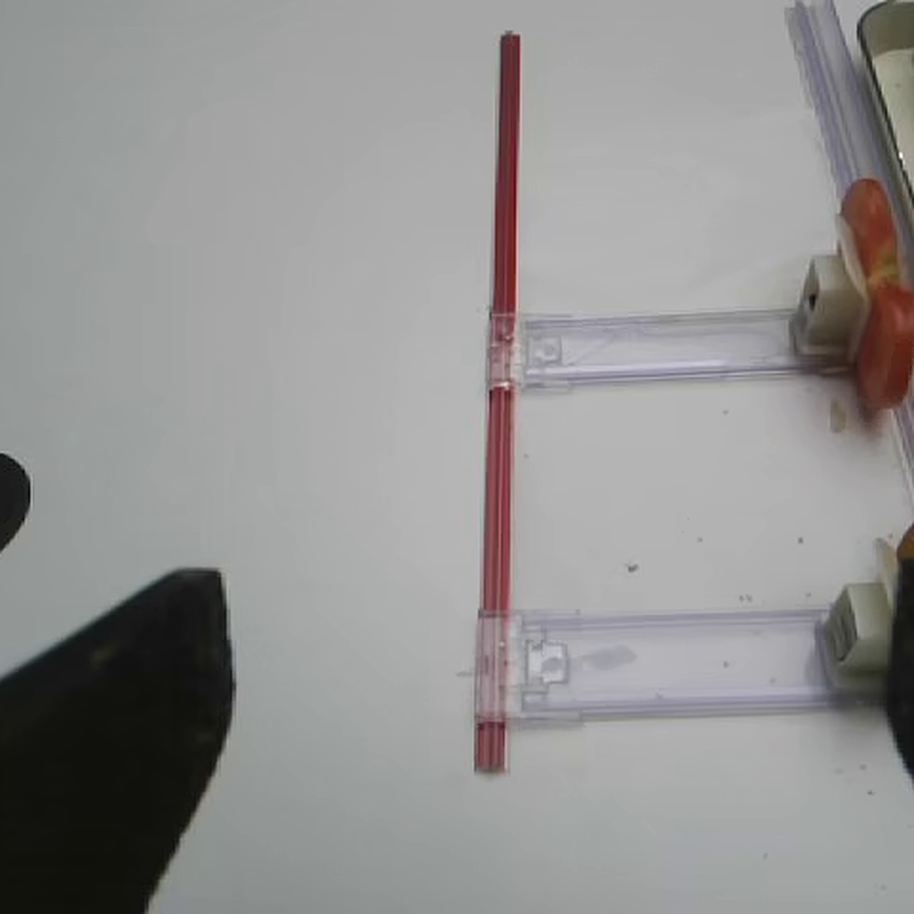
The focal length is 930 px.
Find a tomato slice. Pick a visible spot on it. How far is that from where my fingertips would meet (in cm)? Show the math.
Where the fingertips would meet: pixel (562, 627), depth ≈ 12.1 cm
Tomato slice: pixel (888, 341), depth ≈ 33.8 cm
Forward = object depth - fingertip depth = 33.8 - 12.1 = 21.7 cm
Right of the fingertips ≈ 11.9 cm
Down from the fingertips ≈ -5.4 cm
Distance = √(forward² + right² + down²) = √(21.7² + 11.9² + (-5.4)²) = 25.3 cm
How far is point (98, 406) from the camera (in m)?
0.406
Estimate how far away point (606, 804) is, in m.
0.306
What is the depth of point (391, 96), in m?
0.509
